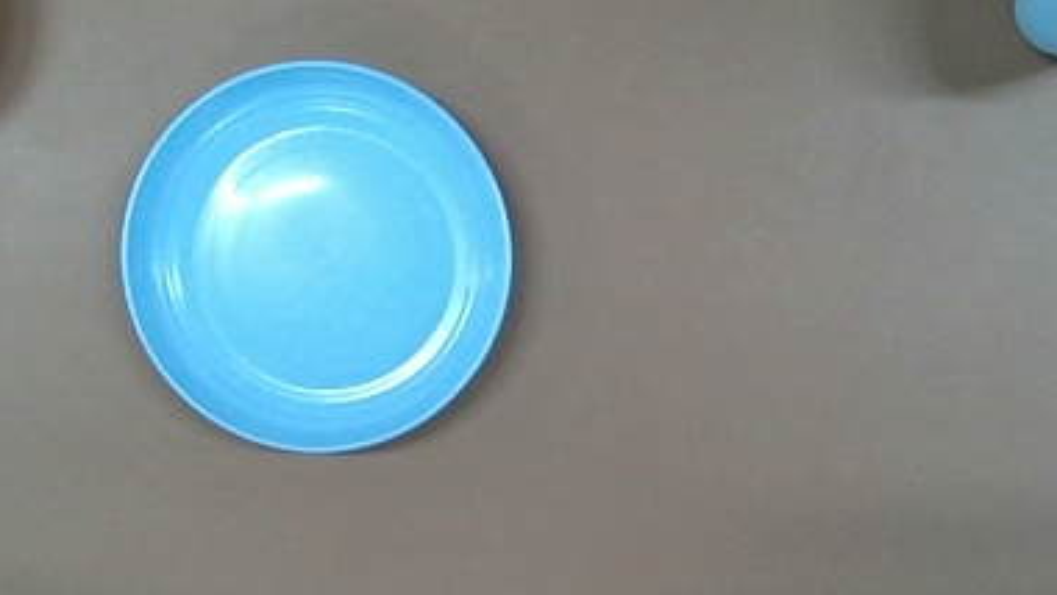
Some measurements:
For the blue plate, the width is 19.9cm.
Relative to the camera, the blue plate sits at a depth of 56.5cm.
